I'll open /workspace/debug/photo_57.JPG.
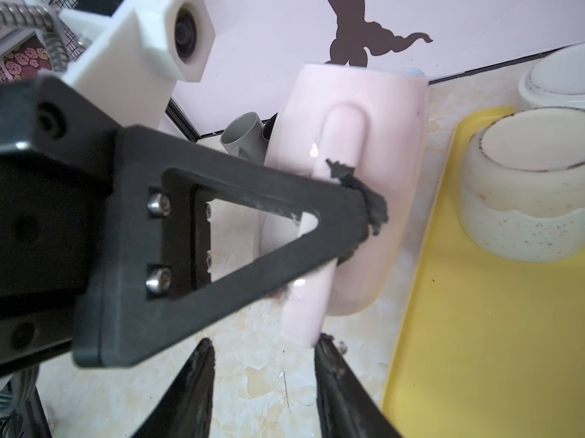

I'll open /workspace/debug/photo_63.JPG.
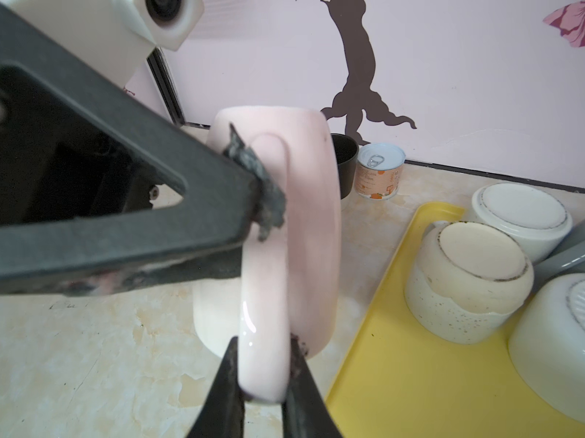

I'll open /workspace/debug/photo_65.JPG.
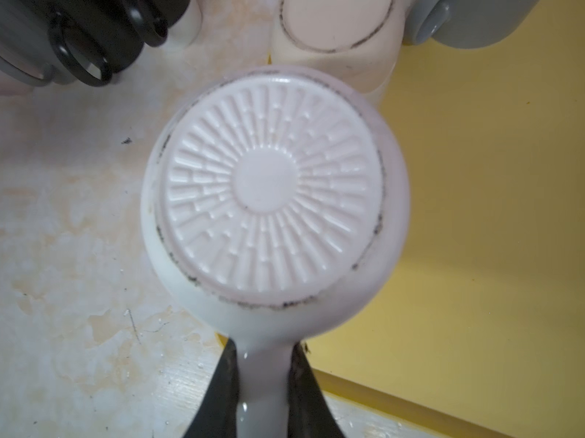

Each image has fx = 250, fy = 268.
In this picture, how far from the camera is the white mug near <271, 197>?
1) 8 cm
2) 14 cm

1) 8 cm

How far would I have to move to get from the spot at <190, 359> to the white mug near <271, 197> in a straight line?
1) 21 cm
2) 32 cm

1) 21 cm

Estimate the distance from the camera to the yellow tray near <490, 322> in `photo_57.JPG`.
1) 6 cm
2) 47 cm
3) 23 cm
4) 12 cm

3) 23 cm

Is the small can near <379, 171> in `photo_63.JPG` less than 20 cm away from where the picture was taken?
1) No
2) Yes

1) No

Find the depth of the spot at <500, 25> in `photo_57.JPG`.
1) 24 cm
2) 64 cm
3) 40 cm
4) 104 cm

3) 40 cm

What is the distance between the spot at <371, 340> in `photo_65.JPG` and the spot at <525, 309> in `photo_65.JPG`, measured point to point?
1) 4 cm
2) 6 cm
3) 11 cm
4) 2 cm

3) 11 cm

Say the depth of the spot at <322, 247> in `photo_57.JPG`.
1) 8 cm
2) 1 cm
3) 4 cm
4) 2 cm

1) 8 cm

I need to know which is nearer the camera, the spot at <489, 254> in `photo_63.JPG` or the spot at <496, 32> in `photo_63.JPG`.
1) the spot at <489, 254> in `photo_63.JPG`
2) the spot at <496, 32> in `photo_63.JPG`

1) the spot at <489, 254> in `photo_63.JPG`

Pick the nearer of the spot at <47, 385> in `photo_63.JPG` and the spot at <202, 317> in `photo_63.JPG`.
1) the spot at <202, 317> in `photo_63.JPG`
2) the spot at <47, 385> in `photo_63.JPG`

1) the spot at <202, 317> in `photo_63.JPG`

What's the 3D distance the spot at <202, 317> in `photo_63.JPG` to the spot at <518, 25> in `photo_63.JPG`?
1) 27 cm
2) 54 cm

2) 54 cm

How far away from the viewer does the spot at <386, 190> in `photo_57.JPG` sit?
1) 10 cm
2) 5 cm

1) 10 cm

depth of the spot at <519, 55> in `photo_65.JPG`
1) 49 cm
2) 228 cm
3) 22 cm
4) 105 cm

3) 22 cm

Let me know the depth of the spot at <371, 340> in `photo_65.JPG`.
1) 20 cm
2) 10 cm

1) 20 cm

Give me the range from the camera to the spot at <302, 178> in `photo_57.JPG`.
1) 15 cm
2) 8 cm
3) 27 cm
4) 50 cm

2) 8 cm

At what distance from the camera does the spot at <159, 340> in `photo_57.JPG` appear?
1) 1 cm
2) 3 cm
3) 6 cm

3) 6 cm

